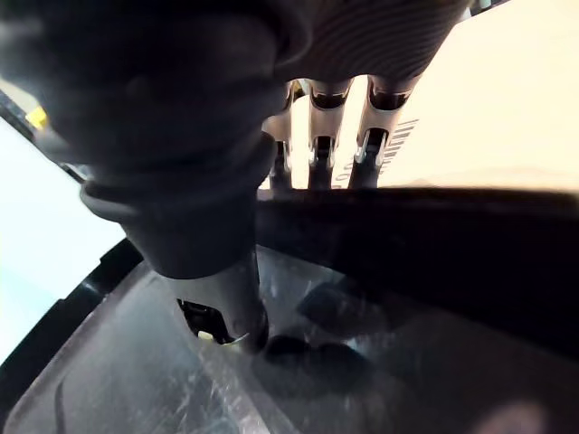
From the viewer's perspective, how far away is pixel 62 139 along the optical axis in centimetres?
4.4

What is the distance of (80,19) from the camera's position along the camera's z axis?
1.29 inches

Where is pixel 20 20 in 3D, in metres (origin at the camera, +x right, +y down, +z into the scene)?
(-0.032, -0.025, 0.032)

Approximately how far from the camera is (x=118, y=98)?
4.0 cm

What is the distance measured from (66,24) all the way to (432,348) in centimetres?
11.2

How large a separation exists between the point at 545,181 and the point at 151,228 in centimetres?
13.0

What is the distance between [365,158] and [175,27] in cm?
10.2

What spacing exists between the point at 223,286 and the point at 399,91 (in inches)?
3.13

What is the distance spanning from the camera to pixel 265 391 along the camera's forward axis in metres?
0.096

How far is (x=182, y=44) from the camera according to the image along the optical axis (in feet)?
0.124

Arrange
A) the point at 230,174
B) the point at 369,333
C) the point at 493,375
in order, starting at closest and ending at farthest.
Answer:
the point at 230,174 < the point at 493,375 < the point at 369,333

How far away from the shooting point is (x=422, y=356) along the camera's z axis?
8.8 cm

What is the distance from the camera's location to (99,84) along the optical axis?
0.127 feet

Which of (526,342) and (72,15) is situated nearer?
(72,15)

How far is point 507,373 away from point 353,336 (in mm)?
43

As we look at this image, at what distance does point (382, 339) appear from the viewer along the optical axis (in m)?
0.095

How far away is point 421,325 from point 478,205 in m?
0.045

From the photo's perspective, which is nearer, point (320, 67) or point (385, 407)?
point (320, 67)

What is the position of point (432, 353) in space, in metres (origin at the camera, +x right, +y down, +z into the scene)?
(0.047, 0.040, 0.087)

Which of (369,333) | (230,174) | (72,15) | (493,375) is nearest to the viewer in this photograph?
(72,15)

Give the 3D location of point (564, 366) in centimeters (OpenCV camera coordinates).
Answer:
(7.3, 3.6, 7.0)

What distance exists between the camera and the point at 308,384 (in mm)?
94

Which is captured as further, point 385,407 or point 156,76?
point 385,407
